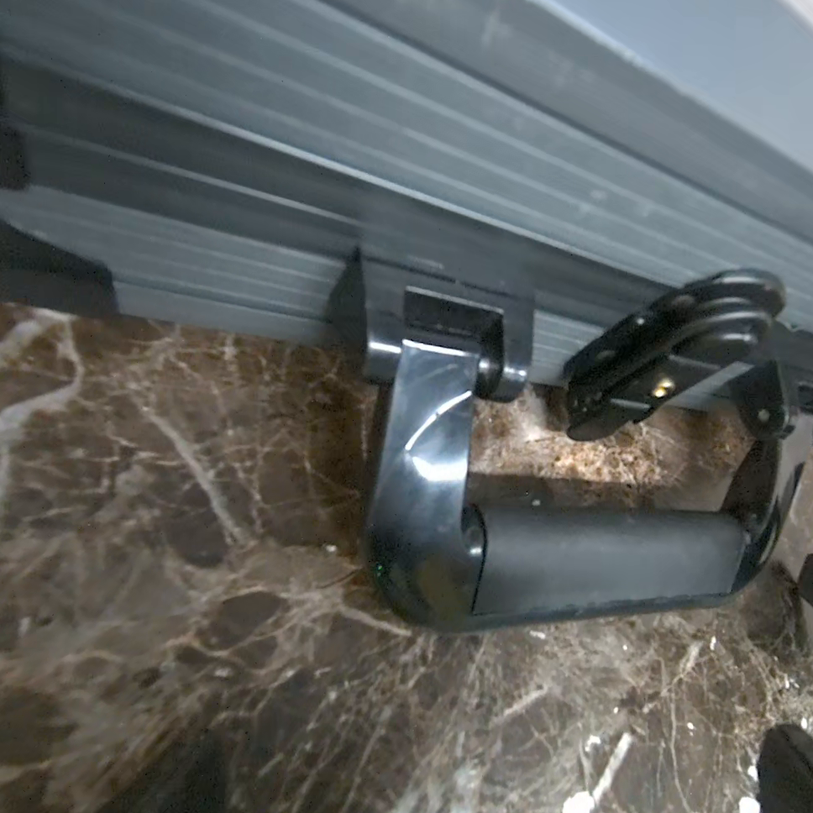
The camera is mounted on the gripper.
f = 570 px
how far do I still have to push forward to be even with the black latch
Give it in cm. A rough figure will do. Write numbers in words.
six centimetres
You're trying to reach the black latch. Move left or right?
right
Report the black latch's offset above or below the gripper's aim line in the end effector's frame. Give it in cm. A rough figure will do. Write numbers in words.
up by five centimetres
